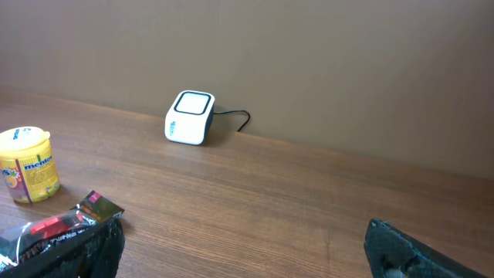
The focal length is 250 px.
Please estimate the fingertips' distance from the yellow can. around 354 mm
